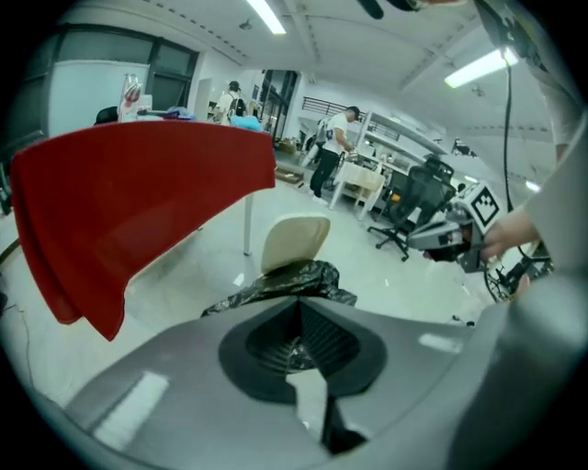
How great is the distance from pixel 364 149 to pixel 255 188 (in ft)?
9.22

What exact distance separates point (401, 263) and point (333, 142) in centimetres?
188.6

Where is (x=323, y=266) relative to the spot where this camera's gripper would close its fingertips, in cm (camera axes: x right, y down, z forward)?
(8.1, 5.9, 31.3)

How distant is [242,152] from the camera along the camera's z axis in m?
0.45

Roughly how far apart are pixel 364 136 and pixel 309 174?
4.943ft

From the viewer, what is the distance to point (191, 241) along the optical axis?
0.94 metres

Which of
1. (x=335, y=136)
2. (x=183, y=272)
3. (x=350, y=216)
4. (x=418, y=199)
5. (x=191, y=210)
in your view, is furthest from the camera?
(x=350, y=216)

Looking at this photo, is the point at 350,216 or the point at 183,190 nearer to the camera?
the point at 183,190

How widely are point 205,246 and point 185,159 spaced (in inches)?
33.89

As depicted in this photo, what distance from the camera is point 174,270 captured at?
28.16 inches

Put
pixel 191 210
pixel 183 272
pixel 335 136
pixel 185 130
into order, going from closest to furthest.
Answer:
pixel 185 130 → pixel 191 210 → pixel 183 272 → pixel 335 136

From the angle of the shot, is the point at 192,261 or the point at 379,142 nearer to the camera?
the point at 192,261

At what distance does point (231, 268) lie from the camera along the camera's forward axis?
0.86m

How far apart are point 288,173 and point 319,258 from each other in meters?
2.52

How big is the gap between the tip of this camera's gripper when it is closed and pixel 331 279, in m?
0.34

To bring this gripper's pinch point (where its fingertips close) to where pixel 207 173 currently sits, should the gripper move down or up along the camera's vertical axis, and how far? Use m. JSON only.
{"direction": "up", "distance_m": 0.215}

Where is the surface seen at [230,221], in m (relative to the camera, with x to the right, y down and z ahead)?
(-0.630, -0.089, 1.267)

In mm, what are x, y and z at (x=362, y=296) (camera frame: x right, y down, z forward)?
(501, 489, 925)

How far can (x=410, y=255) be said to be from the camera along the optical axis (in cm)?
165.6

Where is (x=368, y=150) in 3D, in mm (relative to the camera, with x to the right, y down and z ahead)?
(1513, -1671, 2432)

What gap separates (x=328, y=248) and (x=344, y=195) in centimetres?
213.8

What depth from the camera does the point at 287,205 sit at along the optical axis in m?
1.89

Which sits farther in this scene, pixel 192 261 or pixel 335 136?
pixel 335 136

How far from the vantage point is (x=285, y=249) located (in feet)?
1.22

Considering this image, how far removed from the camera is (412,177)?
1102 millimetres

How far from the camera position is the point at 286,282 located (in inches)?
14.49

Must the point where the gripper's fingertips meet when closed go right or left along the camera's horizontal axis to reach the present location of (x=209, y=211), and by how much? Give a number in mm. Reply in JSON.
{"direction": "left", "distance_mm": 285}
